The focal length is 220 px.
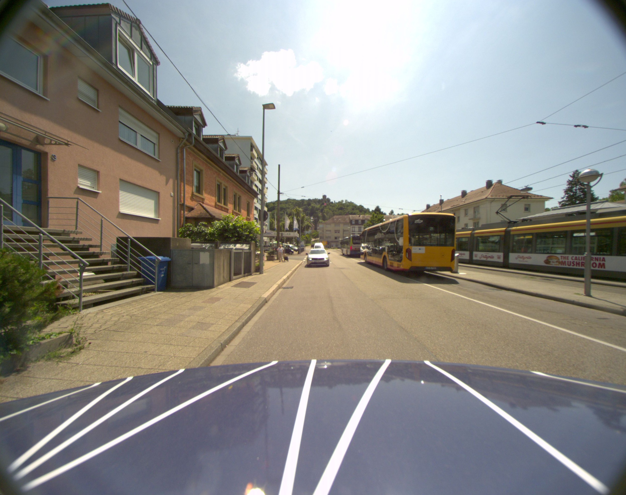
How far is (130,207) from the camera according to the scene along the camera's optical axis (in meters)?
9.00

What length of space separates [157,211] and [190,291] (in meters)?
5.79

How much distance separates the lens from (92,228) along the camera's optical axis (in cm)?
740

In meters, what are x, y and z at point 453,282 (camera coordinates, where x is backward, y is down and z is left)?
(-10.60, 1.58, -6.73)

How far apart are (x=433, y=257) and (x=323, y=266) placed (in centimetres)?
962

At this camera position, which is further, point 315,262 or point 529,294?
point 315,262

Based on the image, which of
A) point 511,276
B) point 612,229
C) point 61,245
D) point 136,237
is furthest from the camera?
point 511,276

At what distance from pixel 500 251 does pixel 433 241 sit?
6.66 m

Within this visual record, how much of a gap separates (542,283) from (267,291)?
1272cm

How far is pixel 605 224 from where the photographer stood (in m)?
10.1

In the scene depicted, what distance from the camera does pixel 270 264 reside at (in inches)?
745

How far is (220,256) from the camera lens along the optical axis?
775cm

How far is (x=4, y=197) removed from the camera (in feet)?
20.2

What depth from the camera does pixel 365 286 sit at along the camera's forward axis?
30.8ft

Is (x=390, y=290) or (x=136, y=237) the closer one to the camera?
(x=390, y=290)

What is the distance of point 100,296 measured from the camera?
493 cm

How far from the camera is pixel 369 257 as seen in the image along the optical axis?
18.5m

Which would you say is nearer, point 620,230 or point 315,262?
point 620,230

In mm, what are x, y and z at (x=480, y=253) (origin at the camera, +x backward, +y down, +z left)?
(-17682, 285, -13353)

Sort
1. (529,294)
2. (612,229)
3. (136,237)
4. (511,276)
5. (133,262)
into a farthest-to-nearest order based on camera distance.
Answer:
(511,276) > (612,229) > (136,237) > (529,294) > (133,262)

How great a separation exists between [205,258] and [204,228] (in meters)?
5.90

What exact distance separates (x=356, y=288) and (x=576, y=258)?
11.8 metres

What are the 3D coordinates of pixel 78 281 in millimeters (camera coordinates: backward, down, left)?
(-4132, 585, 4439)
